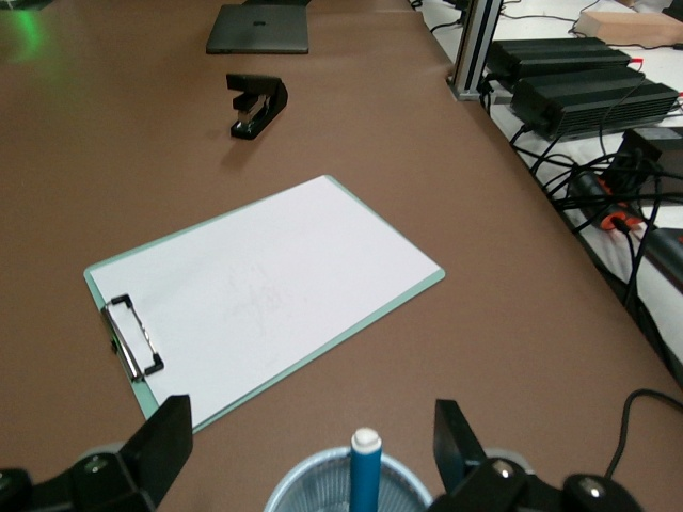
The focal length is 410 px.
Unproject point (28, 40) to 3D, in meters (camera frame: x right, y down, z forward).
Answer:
(-0.652, -0.450, 0.847)

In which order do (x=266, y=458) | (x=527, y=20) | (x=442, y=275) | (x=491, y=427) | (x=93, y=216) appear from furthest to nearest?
(x=527, y=20) → (x=93, y=216) → (x=442, y=275) → (x=491, y=427) → (x=266, y=458)

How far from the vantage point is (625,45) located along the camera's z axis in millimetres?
1039

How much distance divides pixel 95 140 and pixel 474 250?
1.795 feet

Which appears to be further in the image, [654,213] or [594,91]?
[594,91]

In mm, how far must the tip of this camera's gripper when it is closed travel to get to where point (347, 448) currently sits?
69

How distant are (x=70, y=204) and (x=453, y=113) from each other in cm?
58.6

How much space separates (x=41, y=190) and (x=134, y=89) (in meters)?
0.294

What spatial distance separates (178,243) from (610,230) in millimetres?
523

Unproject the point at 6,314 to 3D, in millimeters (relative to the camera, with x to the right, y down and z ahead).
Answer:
(-313, 52, 380)

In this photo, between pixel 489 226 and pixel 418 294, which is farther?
pixel 489 226

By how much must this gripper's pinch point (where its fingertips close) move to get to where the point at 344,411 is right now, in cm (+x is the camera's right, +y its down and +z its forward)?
(1.1, 6.3, 16.7)

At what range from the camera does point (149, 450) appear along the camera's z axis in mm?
117

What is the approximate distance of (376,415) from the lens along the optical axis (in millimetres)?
330

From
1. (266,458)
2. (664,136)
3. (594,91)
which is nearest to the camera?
(266,458)

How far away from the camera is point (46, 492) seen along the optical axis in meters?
0.102

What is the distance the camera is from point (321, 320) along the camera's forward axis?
39.0 cm

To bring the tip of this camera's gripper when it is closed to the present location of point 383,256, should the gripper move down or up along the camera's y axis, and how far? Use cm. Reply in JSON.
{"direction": "up", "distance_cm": 6.1}

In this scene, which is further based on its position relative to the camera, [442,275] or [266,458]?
[442,275]

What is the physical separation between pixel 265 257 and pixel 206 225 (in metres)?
0.089

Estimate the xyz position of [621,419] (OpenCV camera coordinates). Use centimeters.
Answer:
(22.9, 13.4, 33.7)

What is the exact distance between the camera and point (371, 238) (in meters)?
0.473

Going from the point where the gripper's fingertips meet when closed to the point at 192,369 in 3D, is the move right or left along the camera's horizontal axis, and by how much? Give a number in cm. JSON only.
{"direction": "left", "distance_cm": 11.7}

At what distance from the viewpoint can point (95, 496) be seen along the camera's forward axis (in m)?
0.094

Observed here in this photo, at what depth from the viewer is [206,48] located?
84.1 cm

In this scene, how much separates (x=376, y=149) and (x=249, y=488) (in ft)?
1.541

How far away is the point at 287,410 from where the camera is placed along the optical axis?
0.329 meters
